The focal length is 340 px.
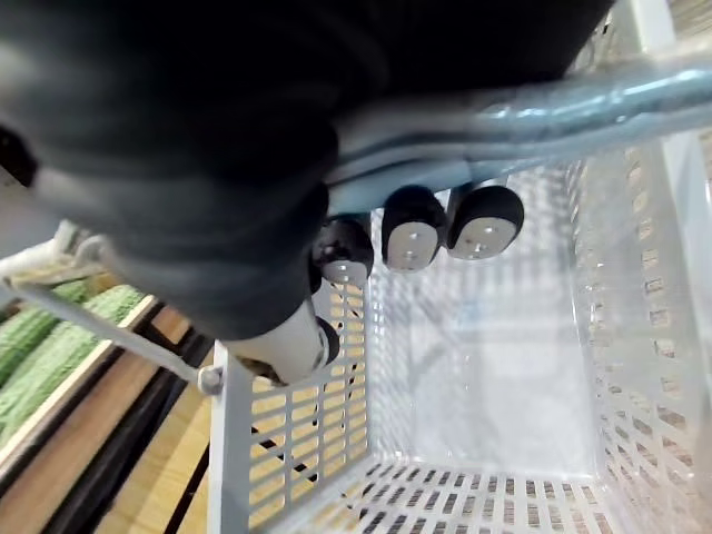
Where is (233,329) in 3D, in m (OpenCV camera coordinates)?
(-0.028, 0.012, 0.081)

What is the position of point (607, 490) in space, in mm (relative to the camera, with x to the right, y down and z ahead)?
(198, 160, 252)

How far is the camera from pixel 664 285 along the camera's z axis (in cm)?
13.5

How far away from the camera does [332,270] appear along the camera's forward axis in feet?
0.35

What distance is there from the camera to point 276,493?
243 millimetres

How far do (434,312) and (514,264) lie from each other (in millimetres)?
89

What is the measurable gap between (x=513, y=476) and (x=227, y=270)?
0.33m

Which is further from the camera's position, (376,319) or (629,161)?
(376,319)

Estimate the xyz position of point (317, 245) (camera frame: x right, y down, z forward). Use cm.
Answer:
(-0.9, -1.1, 10.2)

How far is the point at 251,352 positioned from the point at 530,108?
8.7cm

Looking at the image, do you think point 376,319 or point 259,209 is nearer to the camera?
point 259,209

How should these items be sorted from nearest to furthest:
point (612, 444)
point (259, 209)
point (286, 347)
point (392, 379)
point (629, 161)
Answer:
point (259, 209) → point (286, 347) → point (629, 161) → point (612, 444) → point (392, 379)

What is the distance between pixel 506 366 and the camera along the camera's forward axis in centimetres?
31.6

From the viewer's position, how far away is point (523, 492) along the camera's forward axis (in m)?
0.27

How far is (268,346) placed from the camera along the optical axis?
0.298 ft

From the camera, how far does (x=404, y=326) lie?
36.3cm

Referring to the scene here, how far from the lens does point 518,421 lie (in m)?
0.30

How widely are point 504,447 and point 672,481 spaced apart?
17.2 cm

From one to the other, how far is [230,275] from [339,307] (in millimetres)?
271

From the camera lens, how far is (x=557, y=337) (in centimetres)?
29.9

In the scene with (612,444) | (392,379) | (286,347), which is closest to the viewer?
(286,347)

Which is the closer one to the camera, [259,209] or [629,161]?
[259,209]

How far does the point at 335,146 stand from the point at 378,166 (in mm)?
23
